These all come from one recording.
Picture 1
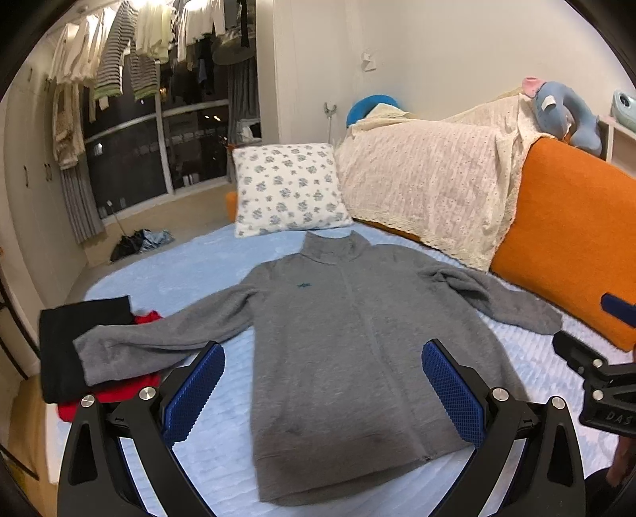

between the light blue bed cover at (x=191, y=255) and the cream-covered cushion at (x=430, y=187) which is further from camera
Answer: It would be the light blue bed cover.
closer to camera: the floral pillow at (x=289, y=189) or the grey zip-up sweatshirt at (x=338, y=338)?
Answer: The grey zip-up sweatshirt is in front.
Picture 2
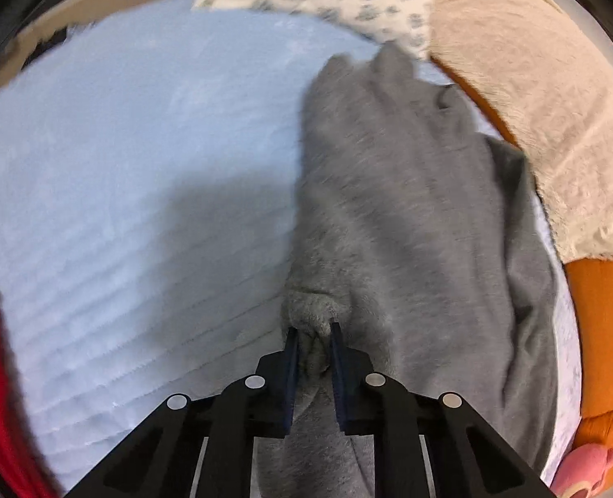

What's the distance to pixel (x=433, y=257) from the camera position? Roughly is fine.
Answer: 14 centimetres, roughly.
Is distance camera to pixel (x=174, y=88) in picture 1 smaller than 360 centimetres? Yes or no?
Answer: yes
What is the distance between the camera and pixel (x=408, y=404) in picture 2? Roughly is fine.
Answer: Looks like 6 centimetres.
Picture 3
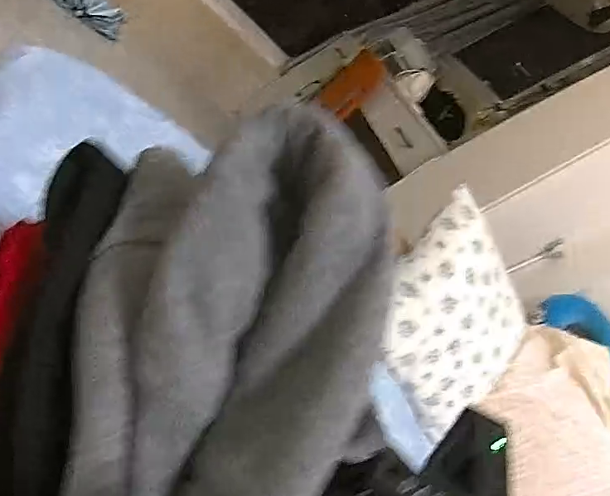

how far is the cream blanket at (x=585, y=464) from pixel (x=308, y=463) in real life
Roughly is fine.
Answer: Close to 117 centimetres.
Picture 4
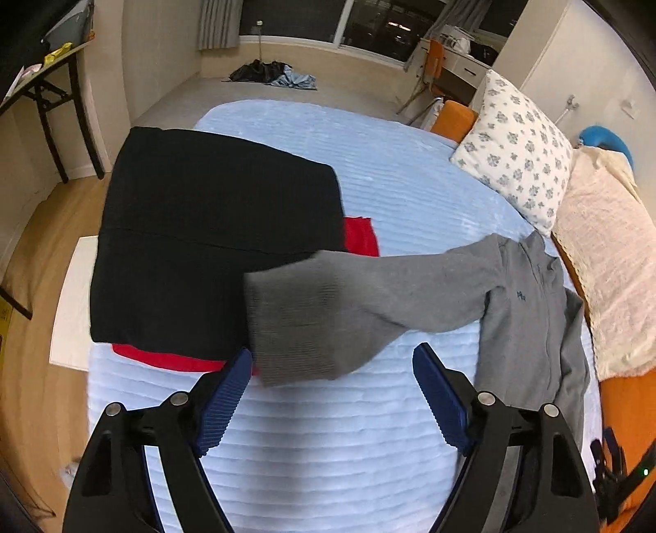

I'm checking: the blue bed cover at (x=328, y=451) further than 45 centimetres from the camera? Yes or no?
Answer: no
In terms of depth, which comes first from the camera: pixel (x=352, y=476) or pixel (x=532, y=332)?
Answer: That would be pixel (x=352, y=476).
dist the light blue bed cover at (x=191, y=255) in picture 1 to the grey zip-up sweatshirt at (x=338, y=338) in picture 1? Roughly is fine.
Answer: I'd say 64 centimetres.
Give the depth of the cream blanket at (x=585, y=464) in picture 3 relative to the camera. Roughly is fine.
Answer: Roughly 103 centimetres.
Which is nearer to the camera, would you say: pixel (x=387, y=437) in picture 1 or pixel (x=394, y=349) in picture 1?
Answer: Pixel (x=387, y=437) in picture 1 is closest.
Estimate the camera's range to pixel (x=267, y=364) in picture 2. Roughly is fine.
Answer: About 8 centimetres from the camera.
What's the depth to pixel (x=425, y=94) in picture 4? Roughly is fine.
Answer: I'd estimate 141 centimetres.
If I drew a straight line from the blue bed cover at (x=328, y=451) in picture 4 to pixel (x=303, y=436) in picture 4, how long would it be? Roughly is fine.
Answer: Approximately 3 centimetres.
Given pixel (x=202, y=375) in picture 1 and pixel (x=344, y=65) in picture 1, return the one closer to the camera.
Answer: Going with pixel (x=202, y=375) in picture 1.
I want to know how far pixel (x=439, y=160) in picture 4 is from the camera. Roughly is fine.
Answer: 57 centimetres, roughly.
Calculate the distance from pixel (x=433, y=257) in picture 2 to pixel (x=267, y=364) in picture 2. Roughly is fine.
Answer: It comes to 12 centimetres.
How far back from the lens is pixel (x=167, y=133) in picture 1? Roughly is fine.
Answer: Maybe 188 centimetres.
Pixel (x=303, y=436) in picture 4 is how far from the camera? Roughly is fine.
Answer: Estimated at 25 centimetres.
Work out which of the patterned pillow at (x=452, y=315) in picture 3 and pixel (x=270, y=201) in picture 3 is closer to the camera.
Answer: Pixel (x=270, y=201) in picture 3, I think.
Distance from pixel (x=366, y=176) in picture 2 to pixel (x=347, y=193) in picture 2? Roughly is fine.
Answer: It's about 2 centimetres.
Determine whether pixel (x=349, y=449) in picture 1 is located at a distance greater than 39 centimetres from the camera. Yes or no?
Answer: no
